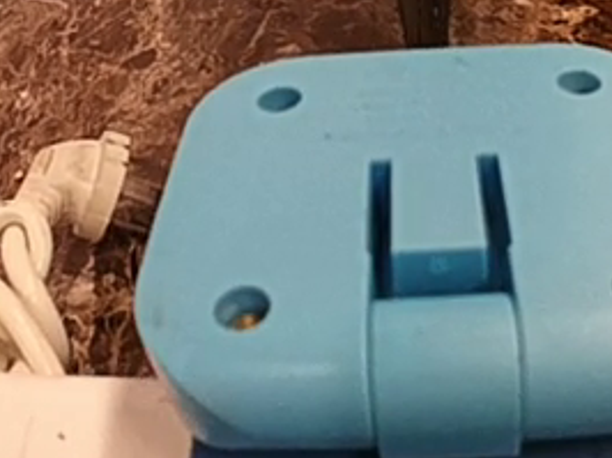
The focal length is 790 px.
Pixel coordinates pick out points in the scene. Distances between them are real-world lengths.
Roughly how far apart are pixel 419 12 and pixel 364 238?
10.7 cm

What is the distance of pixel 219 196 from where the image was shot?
91 mm

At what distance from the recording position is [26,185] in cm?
22.1

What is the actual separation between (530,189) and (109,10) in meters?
0.340

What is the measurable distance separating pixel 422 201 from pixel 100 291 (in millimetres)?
174

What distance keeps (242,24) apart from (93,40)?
7.5cm

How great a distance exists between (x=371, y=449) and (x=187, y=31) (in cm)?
29.7

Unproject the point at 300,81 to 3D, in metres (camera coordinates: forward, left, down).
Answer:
(0.104, 0.001, -0.020)

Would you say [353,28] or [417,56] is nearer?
[417,56]

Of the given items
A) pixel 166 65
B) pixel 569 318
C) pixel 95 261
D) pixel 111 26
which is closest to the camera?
pixel 569 318

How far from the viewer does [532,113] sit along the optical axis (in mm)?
93

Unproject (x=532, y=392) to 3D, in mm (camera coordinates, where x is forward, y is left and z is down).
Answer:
(72, -21, 16)

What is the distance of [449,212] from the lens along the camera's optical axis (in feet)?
0.275

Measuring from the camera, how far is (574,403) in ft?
0.235

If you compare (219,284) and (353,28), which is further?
(353,28)

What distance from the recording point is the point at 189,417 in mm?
80

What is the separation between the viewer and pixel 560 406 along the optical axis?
7.2 cm

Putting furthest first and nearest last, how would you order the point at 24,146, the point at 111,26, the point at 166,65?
the point at 111,26 → the point at 166,65 → the point at 24,146

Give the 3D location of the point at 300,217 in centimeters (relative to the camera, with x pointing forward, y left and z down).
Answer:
(8.6, 0.1, -0.1)

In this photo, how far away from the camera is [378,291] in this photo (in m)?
0.084

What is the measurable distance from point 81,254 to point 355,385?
197 mm

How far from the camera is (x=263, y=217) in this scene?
0.087 metres
